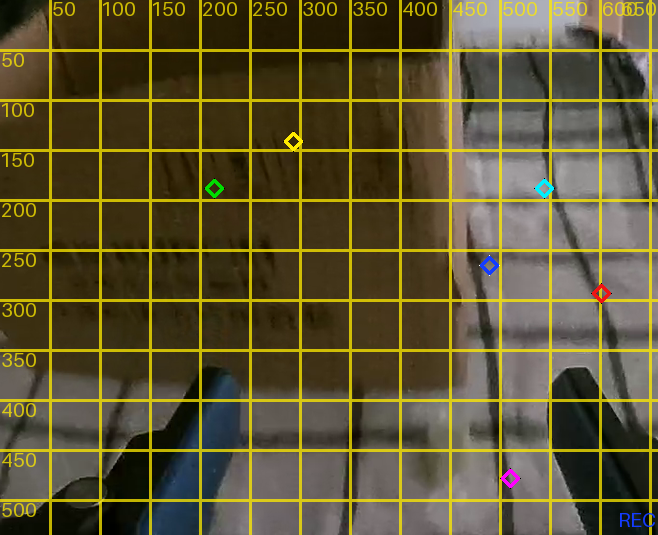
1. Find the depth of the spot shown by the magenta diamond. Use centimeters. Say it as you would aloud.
Twenty-two centimetres.
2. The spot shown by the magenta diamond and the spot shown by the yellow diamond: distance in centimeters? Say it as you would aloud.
Fifteen centimetres.
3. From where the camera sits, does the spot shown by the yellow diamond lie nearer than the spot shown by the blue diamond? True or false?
True.
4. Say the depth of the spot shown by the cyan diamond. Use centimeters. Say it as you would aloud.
Thirty-four centimetres.
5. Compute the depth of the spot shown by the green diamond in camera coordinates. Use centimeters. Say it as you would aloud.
Nineteen centimetres.
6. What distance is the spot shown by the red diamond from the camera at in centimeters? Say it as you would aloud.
Twenty-seven centimetres.
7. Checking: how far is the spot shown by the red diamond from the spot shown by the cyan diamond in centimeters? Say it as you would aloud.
Ten centimetres.
